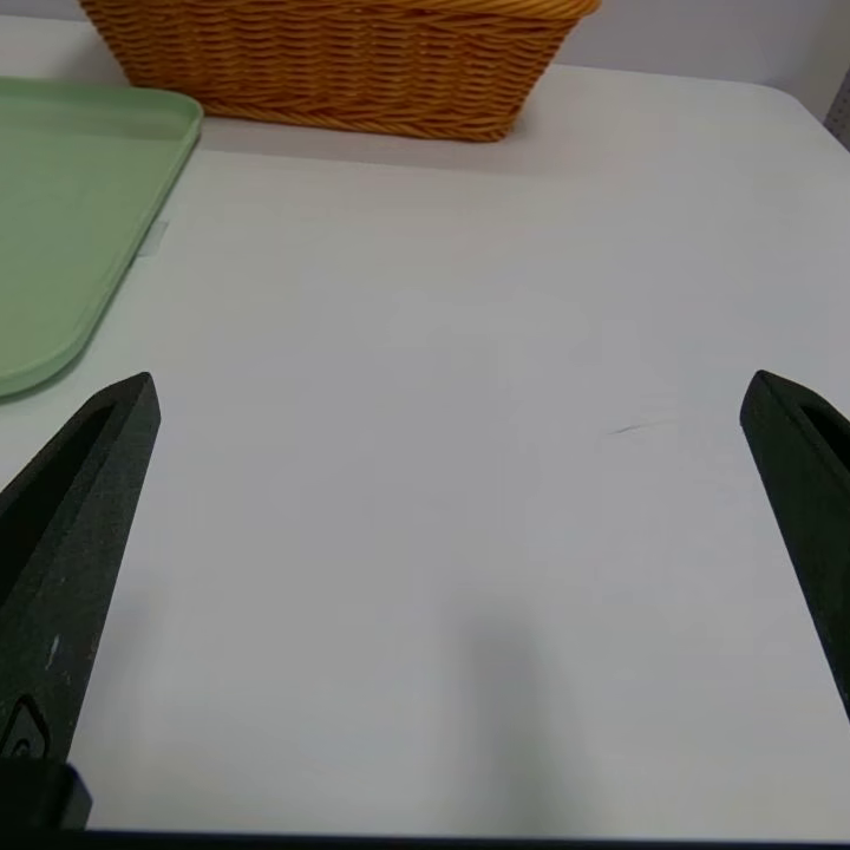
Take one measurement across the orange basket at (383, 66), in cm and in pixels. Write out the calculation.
Actual size ≈ 23.3 cm
Edge pixels: (125, 70), (542, 70)
Size in pixels = 542 - 125 = 417 px
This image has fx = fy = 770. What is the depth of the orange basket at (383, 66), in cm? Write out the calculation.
Depth = focal length · actual size / size in pixels = 770 · 23.3 / 417 = 43.0 cm
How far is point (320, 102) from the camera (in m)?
0.438
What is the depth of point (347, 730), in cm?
18.8
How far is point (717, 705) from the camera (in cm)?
19.9
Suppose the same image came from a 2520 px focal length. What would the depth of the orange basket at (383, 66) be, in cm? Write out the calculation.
Depth = focal length · actual size / size in pixels = 2520 · 23.3 / 417 = 140.8 cm
